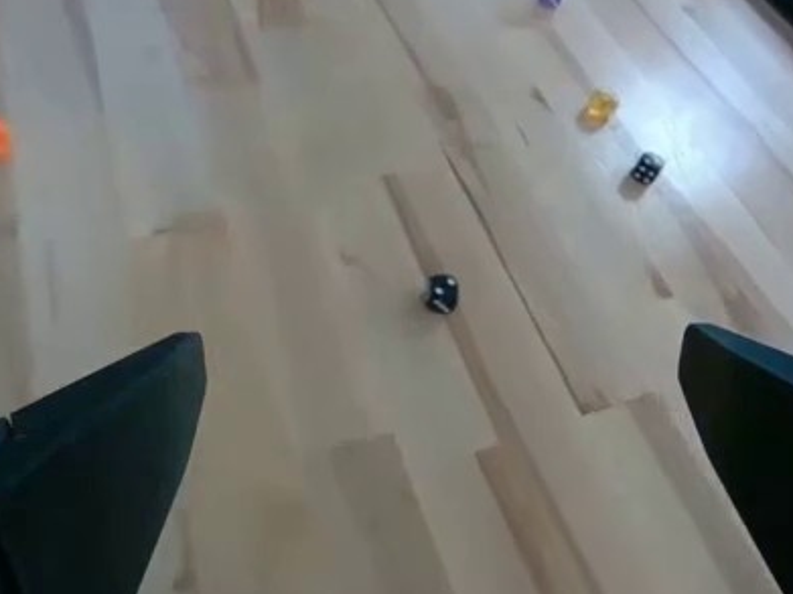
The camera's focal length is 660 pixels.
Prompt: If the end effector travels 48 centimetres straight along where it's pointed, does it stop short of the small black die located at [443, 286]? (yes/no)
Response: no

Prompt: Is the gripper's aim off the small black die located at [443, 286] by no more than 5 centimetres? (yes/no)
Response: no

